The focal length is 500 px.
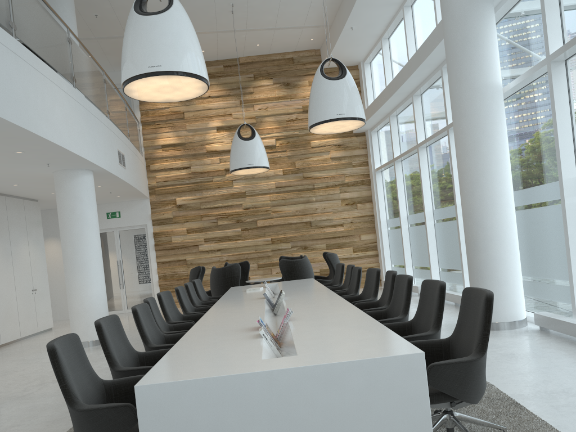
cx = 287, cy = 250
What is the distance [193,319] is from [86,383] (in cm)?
340

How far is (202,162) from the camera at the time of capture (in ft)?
45.2

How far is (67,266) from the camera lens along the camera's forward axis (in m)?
8.67

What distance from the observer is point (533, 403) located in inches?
147

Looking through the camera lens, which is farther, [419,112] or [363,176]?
[363,176]

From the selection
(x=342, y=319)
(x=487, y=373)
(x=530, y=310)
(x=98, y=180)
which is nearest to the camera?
(x=342, y=319)

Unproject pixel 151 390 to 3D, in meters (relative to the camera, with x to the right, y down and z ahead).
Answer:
(-0.69, 0.71, 2.54)

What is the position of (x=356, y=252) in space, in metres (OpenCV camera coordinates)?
(1.90, 0.06, 13.83)

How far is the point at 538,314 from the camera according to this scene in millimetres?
6114

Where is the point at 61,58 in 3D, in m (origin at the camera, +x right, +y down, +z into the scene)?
(-3.41, -2.90, 7.51)

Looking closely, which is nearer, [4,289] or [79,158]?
[79,158]

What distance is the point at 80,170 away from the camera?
870 centimetres

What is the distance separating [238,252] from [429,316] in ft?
33.7

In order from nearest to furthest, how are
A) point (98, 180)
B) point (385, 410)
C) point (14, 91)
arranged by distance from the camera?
1. point (385, 410)
2. point (14, 91)
3. point (98, 180)

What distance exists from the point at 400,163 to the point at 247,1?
16.4 ft

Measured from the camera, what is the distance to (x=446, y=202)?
380 inches

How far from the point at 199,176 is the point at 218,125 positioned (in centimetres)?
152

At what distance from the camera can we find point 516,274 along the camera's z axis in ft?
21.1

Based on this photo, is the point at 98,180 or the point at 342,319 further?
the point at 98,180

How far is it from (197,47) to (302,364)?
144 inches

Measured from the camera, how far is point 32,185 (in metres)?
9.82

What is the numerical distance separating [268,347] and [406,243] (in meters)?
9.15

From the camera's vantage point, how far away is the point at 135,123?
13.1 m
